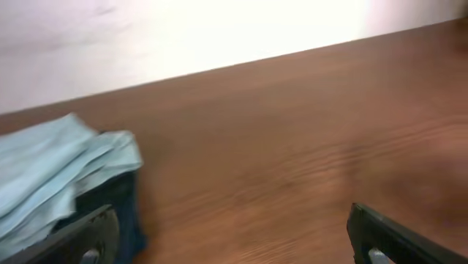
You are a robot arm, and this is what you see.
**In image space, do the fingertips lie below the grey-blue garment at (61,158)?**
Yes.

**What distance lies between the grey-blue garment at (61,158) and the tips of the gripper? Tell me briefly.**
I estimate 21.6 centimetres.

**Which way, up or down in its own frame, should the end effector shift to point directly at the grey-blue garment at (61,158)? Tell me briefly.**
Move down.

